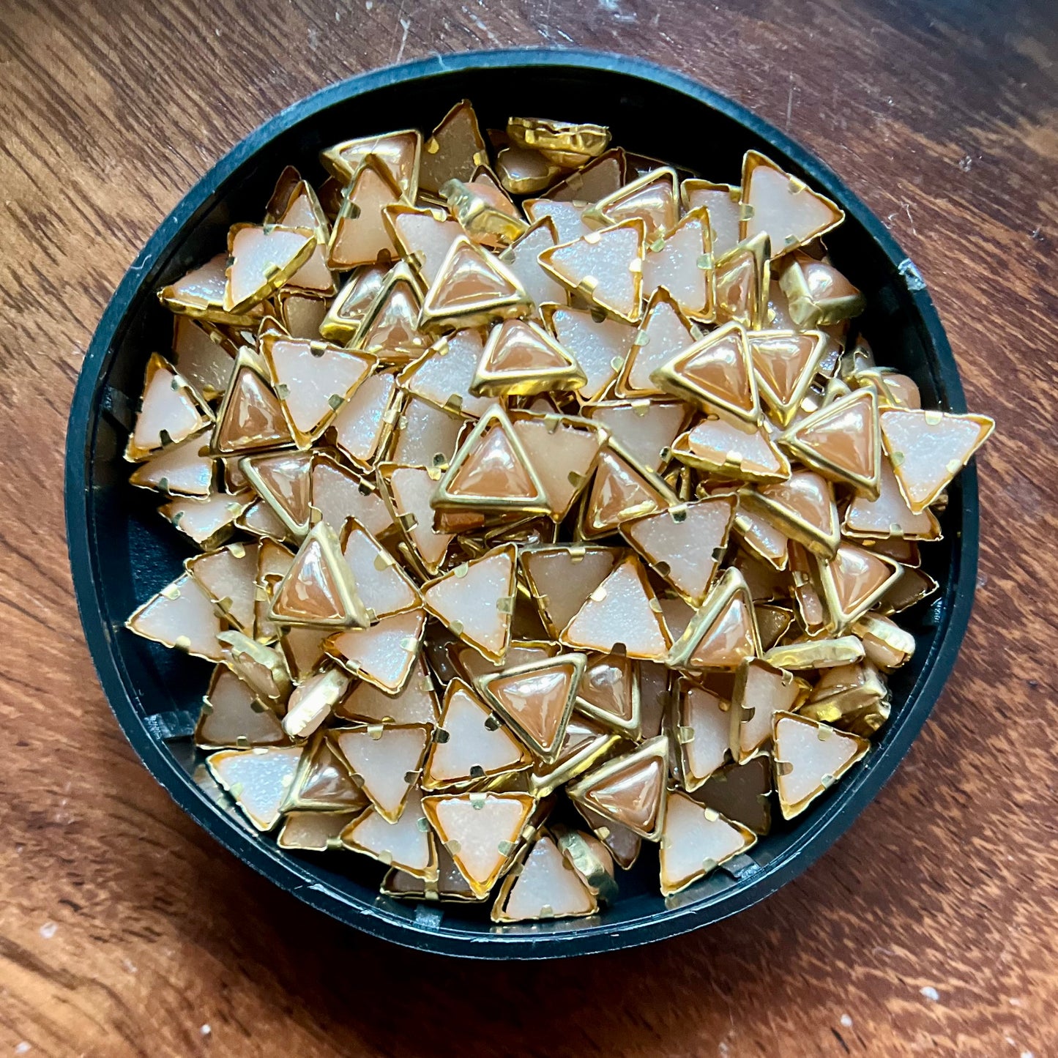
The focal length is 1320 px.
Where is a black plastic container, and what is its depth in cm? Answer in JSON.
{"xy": [154, 551], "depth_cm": 11.9}
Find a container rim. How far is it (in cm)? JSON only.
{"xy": [293, 867], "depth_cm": 11.0}
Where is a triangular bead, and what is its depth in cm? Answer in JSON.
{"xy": [684, 543], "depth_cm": 10.9}
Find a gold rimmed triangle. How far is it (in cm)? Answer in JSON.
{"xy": [491, 472], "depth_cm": 10.5}
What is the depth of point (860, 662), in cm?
11.3
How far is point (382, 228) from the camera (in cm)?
11.4
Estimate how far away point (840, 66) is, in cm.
12.9
